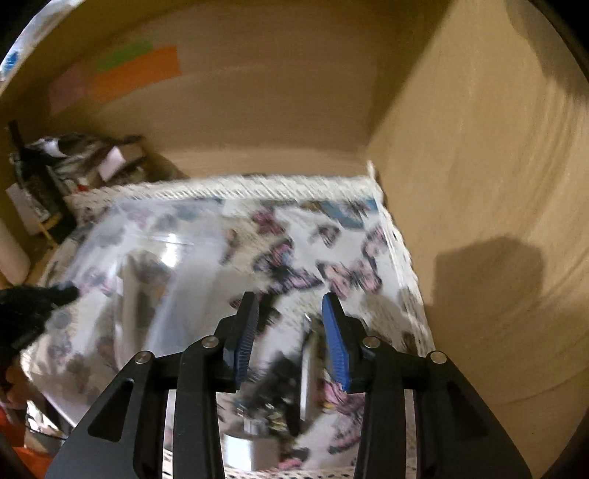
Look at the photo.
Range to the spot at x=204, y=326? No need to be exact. 0.21 meters
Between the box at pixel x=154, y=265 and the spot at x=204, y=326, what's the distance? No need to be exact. 0.12 meters
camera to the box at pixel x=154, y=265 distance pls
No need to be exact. 0.26 meters
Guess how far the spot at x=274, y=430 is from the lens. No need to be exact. 0.15 meters
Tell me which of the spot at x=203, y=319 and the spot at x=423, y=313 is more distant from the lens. The spot at x=203, y=319
